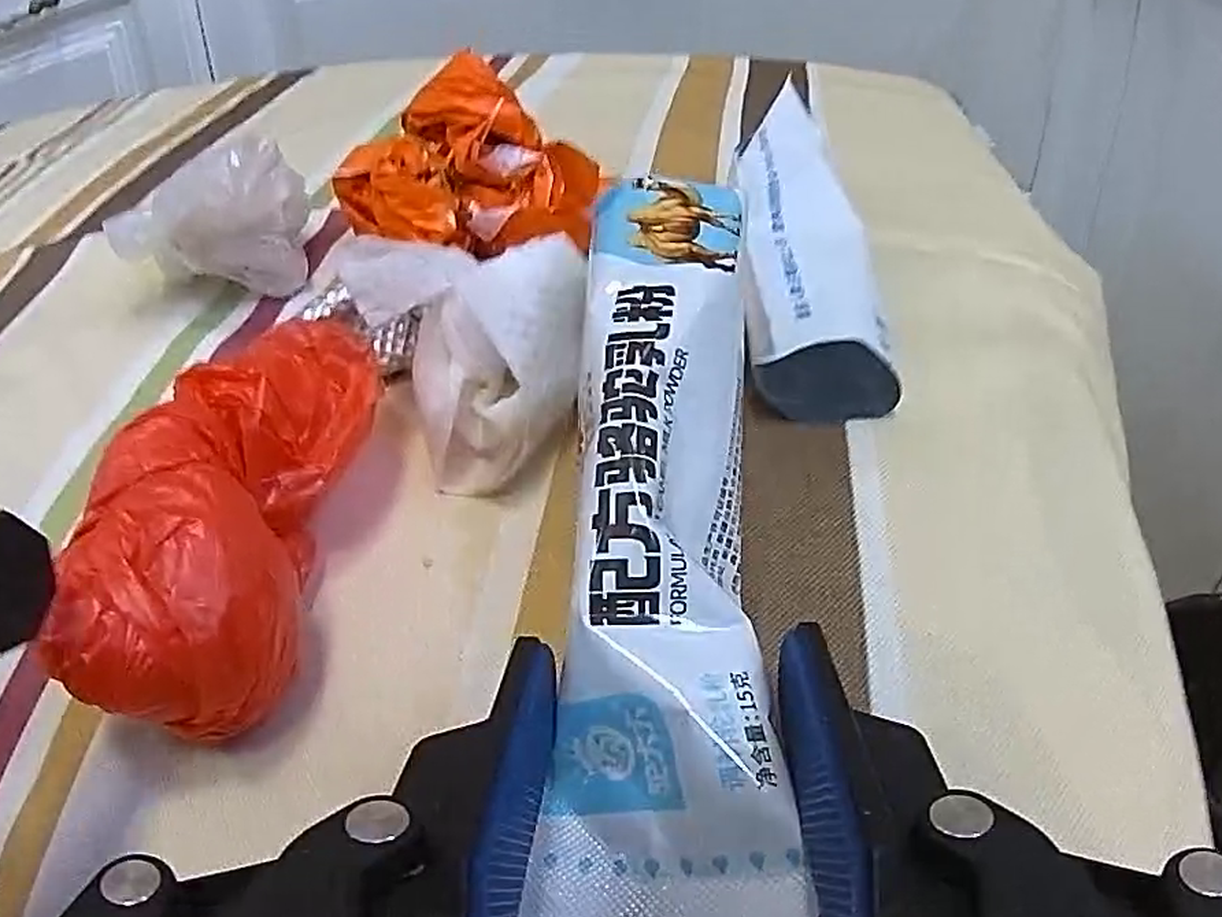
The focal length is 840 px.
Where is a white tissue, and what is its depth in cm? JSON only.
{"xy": [497, 339], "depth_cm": 15.8}
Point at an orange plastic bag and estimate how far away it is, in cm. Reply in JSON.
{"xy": [185, 561], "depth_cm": 10.6}
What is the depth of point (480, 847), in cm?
7.7
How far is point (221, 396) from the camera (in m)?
0.131
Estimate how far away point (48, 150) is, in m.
0.390
